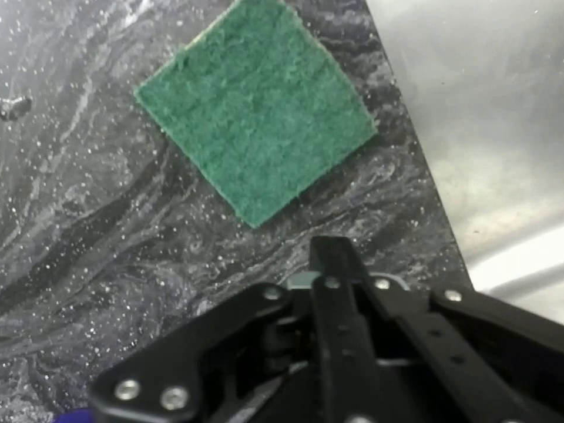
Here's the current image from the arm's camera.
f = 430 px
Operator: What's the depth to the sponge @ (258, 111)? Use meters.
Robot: I'd estimate 0.18m.
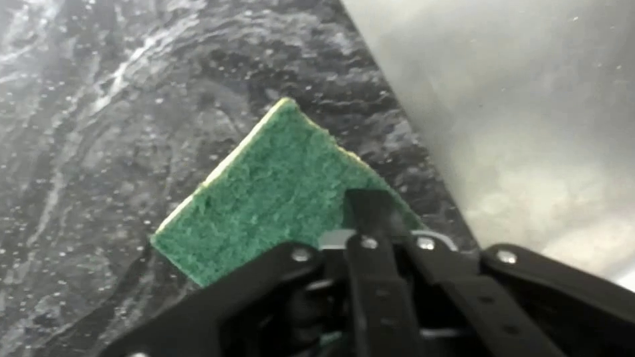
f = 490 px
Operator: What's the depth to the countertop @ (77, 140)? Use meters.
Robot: I'd estimate 0.18m.
